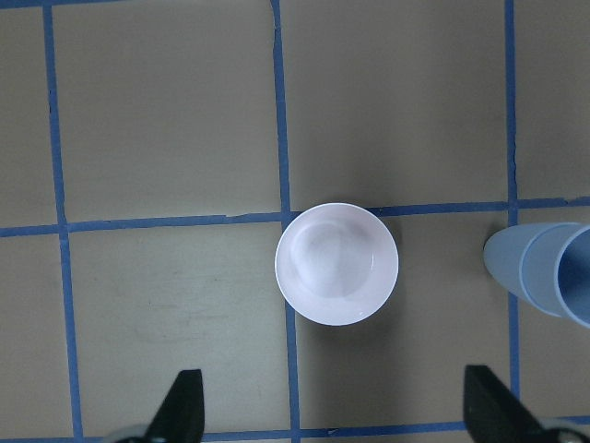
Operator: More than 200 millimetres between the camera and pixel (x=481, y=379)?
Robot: nope
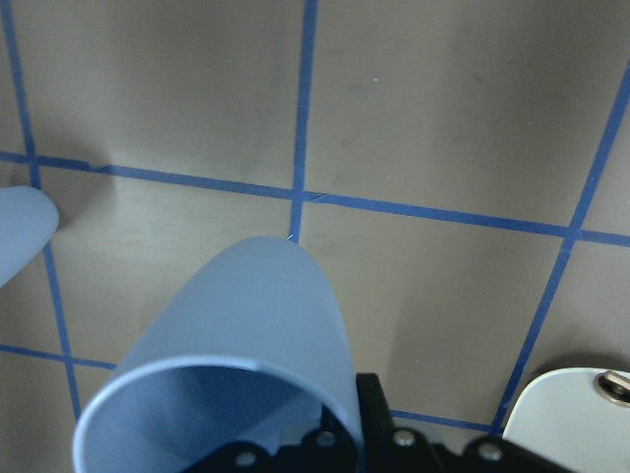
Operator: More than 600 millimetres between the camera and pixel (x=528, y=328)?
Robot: nope
